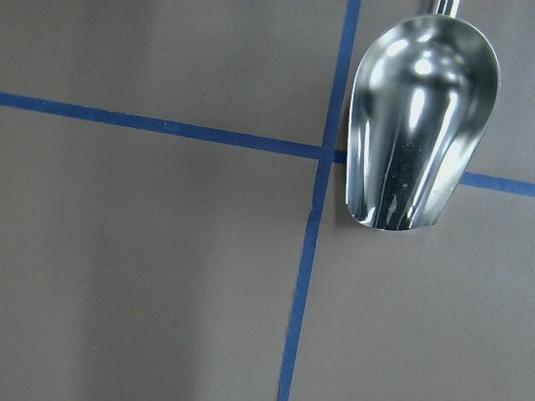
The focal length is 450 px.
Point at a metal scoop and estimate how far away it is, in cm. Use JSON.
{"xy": [419, 117], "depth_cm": 31.1}
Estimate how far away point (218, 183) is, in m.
0.348
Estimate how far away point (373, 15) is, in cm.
34.4
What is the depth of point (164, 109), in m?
0.346
